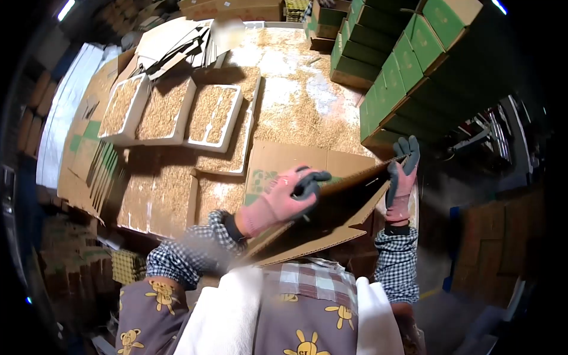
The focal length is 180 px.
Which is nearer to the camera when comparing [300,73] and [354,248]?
[354,248]

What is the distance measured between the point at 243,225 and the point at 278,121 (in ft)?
1.671

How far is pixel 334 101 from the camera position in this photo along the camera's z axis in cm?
72.5

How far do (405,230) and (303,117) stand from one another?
0.545m

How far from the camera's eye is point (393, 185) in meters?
0.287

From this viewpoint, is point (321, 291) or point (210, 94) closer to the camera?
point (321, 291)

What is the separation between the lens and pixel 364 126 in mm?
656

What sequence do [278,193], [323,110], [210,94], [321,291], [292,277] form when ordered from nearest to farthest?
1. [321,291]
2. [292,277]
3. [278,193]
4. [210,94]
5. [323,110]

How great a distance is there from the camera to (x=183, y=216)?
54.5 cm

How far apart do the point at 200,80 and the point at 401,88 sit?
0.745 meters

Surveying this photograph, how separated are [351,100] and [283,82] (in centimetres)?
31.6

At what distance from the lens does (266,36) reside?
2.625 ft

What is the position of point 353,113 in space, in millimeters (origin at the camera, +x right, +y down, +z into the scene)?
(303, -275, 719)

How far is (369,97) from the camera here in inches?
23.57

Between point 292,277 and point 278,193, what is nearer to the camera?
point 292,277

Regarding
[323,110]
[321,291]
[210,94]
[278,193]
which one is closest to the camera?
[321,291]

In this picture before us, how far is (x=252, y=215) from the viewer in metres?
0.284

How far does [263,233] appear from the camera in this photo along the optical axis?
27.8 centimetres

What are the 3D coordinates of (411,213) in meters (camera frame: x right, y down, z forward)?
(0.551, 0.154, 0.636)

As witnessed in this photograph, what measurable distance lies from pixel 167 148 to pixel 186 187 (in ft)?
0.588

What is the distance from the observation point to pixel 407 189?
0.280 m

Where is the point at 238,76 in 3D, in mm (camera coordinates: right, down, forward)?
(-187, -416, 655)

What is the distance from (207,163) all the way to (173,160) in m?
0.144
